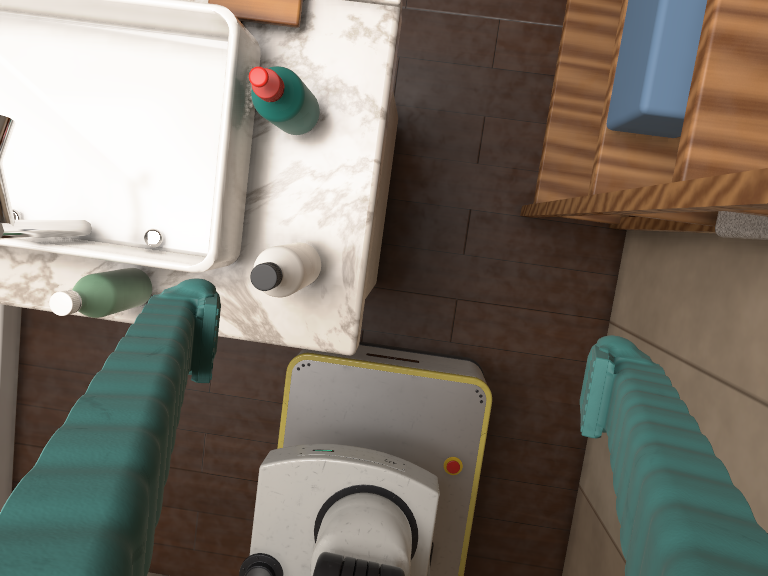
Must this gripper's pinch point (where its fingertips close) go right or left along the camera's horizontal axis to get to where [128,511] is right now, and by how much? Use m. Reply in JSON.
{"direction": "left", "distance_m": 0.052}

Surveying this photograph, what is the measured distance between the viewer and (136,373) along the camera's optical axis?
16.0cm

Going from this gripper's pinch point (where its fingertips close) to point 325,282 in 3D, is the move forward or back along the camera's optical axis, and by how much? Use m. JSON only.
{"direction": "forward", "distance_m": 0.545}

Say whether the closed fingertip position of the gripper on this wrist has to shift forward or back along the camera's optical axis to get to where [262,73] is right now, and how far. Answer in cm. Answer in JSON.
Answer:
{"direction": "forward", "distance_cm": 31.7}

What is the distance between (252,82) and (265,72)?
18mm

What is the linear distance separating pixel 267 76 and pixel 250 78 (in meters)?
0.019

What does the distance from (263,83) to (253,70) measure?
0.017 m

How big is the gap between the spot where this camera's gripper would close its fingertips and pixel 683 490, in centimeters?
18.1

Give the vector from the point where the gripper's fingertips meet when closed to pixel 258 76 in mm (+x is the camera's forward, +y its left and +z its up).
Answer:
(318, 147, 265)

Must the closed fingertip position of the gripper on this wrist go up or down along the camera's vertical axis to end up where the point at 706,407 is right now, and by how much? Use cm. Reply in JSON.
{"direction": "down", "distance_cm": 19.1}

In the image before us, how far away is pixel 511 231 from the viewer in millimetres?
1607

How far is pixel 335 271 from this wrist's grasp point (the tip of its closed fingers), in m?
0.551

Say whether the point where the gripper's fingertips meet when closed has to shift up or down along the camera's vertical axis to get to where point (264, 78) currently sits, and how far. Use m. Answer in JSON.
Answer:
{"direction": "up", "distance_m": 0.263}

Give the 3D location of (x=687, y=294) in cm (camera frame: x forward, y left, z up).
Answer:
(119.1, -64.1, -1.4)

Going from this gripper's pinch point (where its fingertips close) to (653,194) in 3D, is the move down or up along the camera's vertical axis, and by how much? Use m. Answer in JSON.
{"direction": "up", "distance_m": 0.149}

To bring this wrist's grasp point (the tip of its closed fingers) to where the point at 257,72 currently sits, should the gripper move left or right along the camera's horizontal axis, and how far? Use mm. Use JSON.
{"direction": "left", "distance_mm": 148}

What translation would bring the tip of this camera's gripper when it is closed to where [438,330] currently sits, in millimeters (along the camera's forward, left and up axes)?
(1352, -151, -91)

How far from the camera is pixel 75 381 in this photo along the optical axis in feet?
5.712

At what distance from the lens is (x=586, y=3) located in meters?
1.450

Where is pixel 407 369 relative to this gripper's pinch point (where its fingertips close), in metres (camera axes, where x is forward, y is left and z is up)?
(1.086, -0.049, -0.167)
